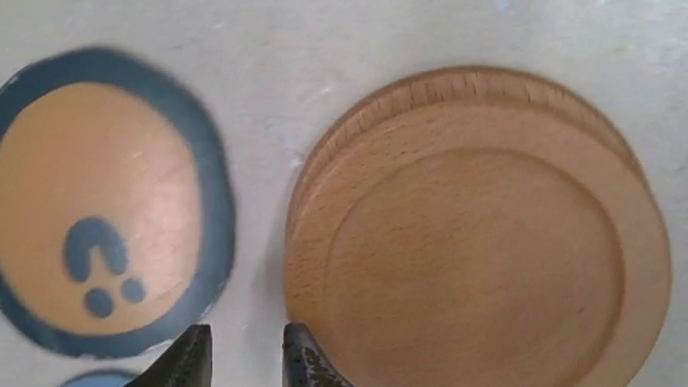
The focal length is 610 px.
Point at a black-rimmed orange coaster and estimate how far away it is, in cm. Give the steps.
Location: (98, 205)
Edge pixels: (64, 54), (126, 354)
Size in the image = sqrt((126 - 64)**2 + (354 - 54)**2) = 306 px
Actual size ~ 8.8 cm
Distance = focal length * actual size / size in the image = 610 * 8.8 / 306 = 17.5 cm
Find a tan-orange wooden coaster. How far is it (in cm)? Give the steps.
Location: (481, 271)
Edge pixels: (334, 128), (629, 378)
Size in the image = sqrt((629 - 334)**2 + (378 - 128)**2) = 387 px
Actual size ~ 9.7 cm
Distance = focal length * actual size / size in the image = 610 * 9.7 / 387 = 15.3 cm
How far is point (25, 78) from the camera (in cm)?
16.4
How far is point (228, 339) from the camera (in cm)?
17.7
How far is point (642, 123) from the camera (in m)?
0.142
